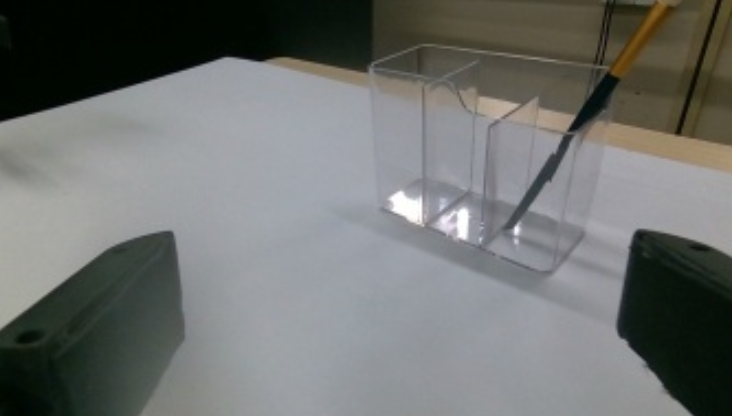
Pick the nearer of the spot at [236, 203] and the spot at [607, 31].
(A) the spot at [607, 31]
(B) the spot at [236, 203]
(B) the spot at [236, 203]

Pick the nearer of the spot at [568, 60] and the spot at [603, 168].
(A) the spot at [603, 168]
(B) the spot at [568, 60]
(A) the spot at [603, 168]

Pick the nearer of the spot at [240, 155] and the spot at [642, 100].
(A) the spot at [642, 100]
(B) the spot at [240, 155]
(B) the spot at [240, 155]

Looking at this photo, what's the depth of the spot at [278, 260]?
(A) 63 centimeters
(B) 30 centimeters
(B) 30 centimeters

